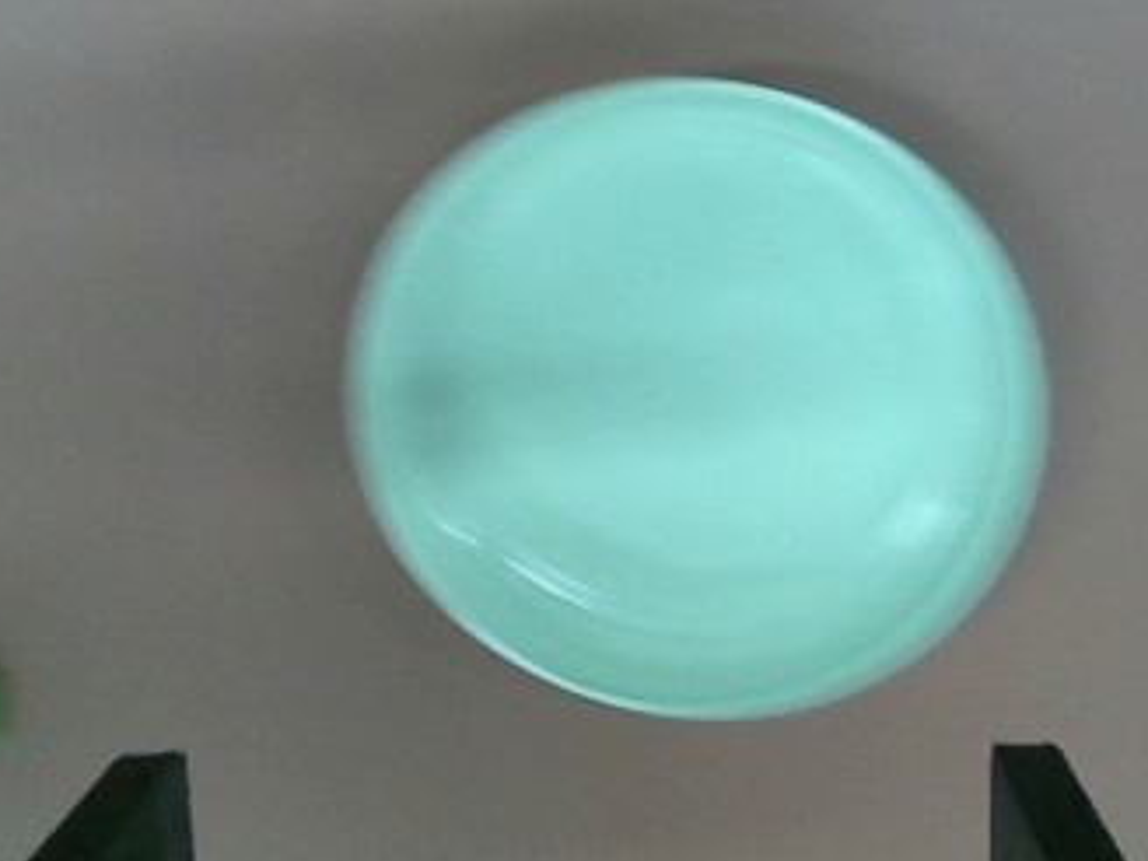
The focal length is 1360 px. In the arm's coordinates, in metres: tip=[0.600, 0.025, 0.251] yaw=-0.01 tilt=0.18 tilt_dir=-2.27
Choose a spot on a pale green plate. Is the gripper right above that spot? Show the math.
Pale green plate: at (698, 362)
Going straight down, the gripper lands at: (731, 267)
Offset right in the picture ≈ -0.011 m
Offset up in the picture ≈ -0.030 m
Picture right, in the arm's axes = (cos(yaw), sin(yaw)) = (cos(-0.01), sin(-0.01)) = (1.000, -0.010)
Picture up, in the arm's axes = (-sin(yaw), cos(yaw)) = (0.010, 1.000)
Move = offset right × picture right + offset up × picture up = -0.011 × (1.000, -0.010) + (-0.030) × (0.010, 1.000) = (-0.011, -0.030) m
Target = tip + move = (0.600, 0.025) + (-0.011, -0.030) = (0.589, -0.005) m
Length of the move = √((-0.011)² + (-0.030)²) = 0.032 m
Lined up (within 0.02 m)? 0.032 ≥ 0.02, so no
